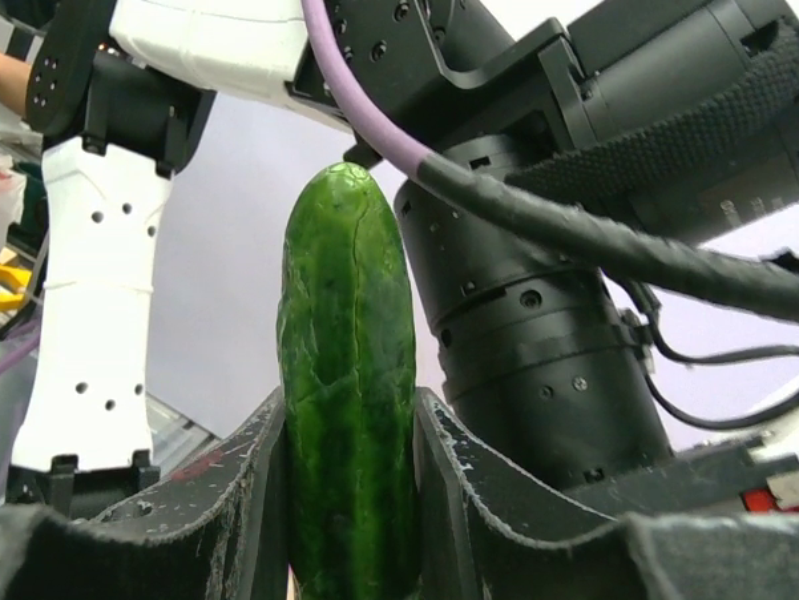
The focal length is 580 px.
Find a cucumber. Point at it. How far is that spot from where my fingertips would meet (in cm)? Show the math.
Where the fingertips would meet: pixel (358, 402), depth ≈ 14.9 cm
Cucumber: pixel (343, 322), depth ≈ 10.5 cm
Ahead = object depth - fingertip depth = 10.5 - 14.9 = -4.4 cm
Right of the fingertips ≈ -0.2 cm
Down from the fingertips ≈ -2.1 cm
Distance = √(ahead² + right² + down²) = √((-4.4)² + (-0.2)² + (-2.1)²) = 4.9 cm
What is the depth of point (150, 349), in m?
0.670
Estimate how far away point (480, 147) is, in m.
0.169
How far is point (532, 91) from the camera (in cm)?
16.7
